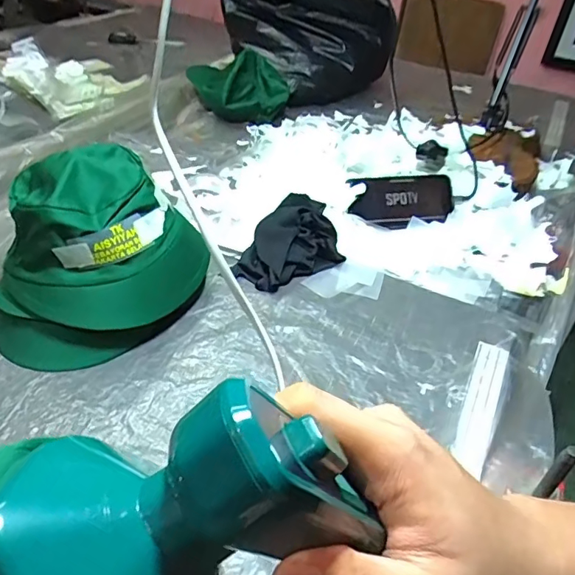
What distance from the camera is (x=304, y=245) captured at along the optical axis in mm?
616

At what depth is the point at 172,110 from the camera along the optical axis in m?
0.95

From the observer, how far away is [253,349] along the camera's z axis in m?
0.52

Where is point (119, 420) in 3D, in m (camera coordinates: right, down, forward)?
(-0.150, 0.119, 0.443)

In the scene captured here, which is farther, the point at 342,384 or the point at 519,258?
the point at 519,258

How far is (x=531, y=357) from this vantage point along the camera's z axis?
0.59 metres

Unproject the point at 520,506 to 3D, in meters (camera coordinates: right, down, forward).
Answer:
(0.108, 0.101, 0.231)

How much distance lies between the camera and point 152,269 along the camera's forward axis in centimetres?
49.7

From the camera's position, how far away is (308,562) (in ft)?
0.52

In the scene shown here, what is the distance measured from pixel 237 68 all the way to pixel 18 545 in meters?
0.99

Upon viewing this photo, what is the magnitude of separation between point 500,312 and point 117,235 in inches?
18.25

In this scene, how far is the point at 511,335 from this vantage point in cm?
55.9

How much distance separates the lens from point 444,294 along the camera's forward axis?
62.5 cm

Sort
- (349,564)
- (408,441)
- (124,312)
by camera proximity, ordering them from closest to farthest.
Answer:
(349,564) → (408,441) → (124,312)

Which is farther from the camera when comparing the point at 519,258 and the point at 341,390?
the point at 519,258

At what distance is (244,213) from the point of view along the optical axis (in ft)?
2.39

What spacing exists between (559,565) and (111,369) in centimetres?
40.1

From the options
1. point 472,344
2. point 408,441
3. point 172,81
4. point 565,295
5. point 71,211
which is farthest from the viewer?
point 172,81

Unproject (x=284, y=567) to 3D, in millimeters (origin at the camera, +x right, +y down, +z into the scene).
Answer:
(-1, 88, 156)

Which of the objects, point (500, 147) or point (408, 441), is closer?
point (408, 441)

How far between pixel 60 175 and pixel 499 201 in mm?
596

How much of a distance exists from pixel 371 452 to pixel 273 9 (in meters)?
1.11

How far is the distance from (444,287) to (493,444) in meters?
0.23
